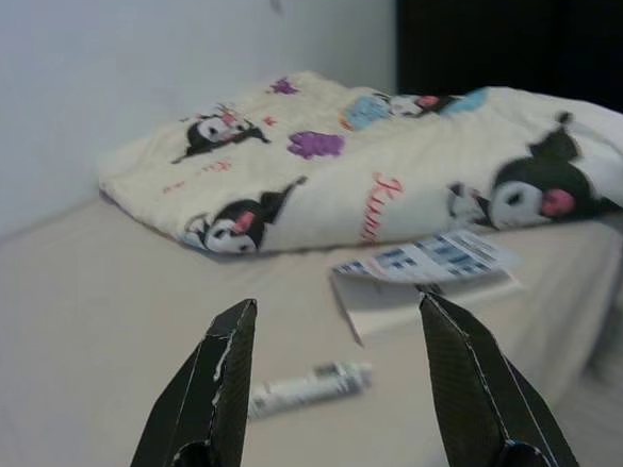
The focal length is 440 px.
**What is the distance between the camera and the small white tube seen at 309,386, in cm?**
43.1

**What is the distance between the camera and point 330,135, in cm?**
84.5

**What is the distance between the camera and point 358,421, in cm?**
39.7

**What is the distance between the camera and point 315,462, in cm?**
37.2

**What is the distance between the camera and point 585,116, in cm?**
61.1

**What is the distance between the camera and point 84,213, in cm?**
88.3

